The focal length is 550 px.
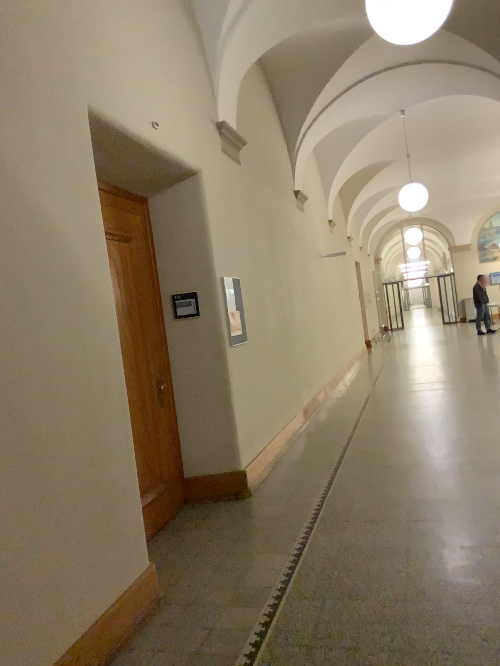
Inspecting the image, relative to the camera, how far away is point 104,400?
2.72 metres

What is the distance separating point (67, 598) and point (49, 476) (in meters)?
0.52

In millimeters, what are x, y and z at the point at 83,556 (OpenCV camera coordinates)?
(-728, 1017, 2430)

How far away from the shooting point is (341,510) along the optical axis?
3.93 metres

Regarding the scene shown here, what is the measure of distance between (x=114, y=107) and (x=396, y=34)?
1.67m

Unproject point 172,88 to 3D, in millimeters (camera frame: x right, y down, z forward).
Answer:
(-568, -1754, 4078)

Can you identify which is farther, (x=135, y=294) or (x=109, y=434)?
(x=135, y=294)

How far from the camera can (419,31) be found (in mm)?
3115

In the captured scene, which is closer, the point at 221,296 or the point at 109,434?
the point at 109,434

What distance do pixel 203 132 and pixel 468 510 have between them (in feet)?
11.6

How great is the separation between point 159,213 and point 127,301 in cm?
82

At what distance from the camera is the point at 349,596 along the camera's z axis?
279 cm

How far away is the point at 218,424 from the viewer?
4.53 meters

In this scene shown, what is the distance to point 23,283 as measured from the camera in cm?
225

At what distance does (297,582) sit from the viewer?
299cm

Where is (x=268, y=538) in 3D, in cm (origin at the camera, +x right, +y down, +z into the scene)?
(13, 140, 363)

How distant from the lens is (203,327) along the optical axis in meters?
4.52

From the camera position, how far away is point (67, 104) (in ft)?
8.91

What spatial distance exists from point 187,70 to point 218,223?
1237 mm

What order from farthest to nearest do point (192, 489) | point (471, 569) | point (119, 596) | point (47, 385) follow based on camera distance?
point (192, 489) > point (471, 569) > point (119, 596) > point (47, 385)

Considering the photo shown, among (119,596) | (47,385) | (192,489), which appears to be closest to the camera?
(47,385)

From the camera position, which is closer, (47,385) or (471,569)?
(47,385)

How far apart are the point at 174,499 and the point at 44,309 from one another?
8.22ft
